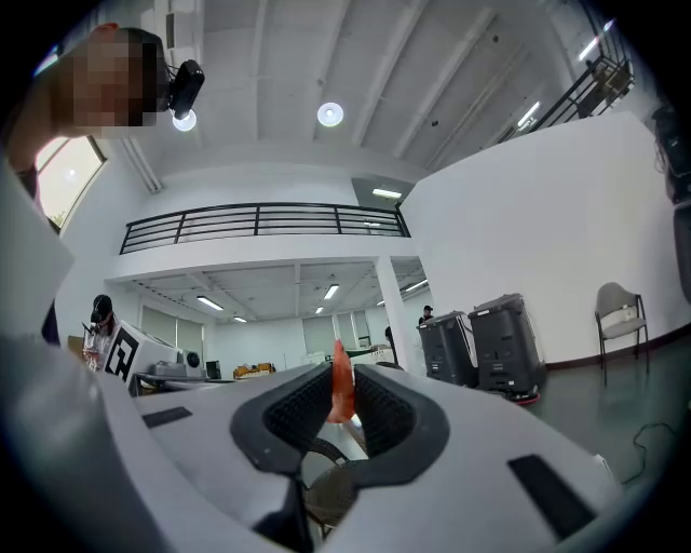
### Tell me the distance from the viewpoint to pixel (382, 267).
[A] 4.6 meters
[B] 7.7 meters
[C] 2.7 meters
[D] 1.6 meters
C

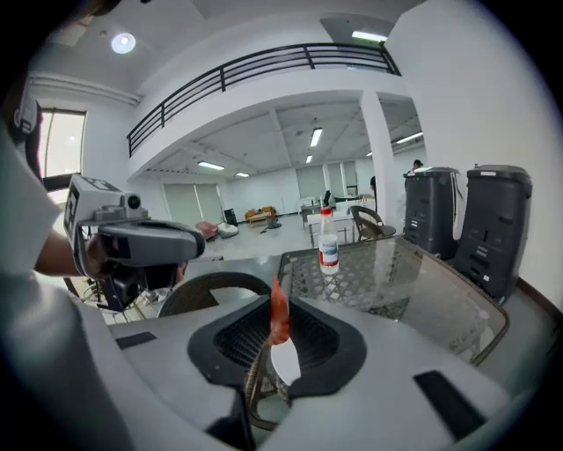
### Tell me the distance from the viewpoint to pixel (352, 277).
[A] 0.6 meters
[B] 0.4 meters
B

